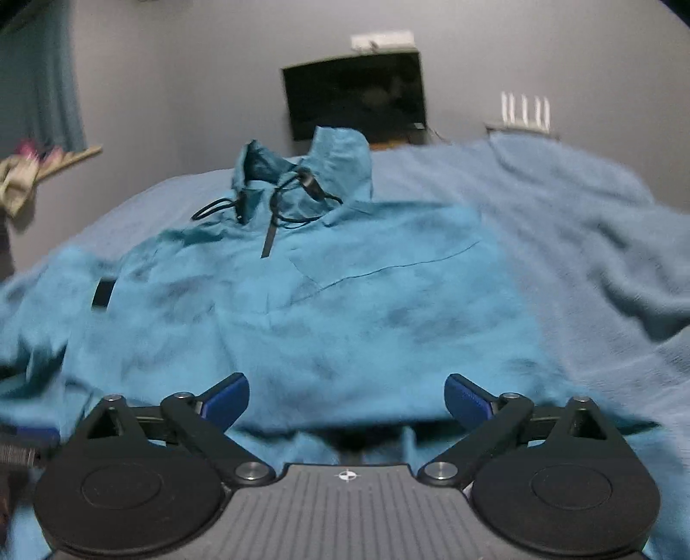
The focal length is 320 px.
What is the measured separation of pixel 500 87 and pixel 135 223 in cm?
217.3

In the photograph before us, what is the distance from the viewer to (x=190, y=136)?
225.6 centimetres

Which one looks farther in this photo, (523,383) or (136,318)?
(136,318)

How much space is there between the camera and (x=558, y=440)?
61mm

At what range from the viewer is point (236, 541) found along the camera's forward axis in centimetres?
3.9

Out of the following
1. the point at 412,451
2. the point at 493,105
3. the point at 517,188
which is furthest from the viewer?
the point at 493,105

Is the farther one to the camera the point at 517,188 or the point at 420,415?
the point at 517,188

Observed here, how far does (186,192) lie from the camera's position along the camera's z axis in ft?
2.853

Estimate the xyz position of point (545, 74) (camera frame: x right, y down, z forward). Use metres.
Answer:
(1.311, -1.512, 1.447)

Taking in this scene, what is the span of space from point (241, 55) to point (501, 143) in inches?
83.85

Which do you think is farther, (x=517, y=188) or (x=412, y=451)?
(x=517, y=188)

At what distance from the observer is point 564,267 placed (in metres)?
0.352

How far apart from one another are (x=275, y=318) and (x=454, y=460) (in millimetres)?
303

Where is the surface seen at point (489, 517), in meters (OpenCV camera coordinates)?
(0.024, 0.038, 0.042)

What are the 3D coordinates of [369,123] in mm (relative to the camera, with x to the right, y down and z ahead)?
(120, -1110, 1802)

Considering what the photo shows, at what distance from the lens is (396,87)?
1.627 m

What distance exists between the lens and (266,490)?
52 millimetres

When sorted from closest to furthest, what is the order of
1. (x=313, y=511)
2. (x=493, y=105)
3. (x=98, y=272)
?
(x=313, y=511), (x=98, y=272), (x=493, y=105)

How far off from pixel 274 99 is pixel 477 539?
8.329 feet

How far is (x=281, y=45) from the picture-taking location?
1.731 metres

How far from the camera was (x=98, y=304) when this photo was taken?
1.224 feet

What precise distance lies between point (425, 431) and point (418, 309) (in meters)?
0.138

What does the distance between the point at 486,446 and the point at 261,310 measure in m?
0.326
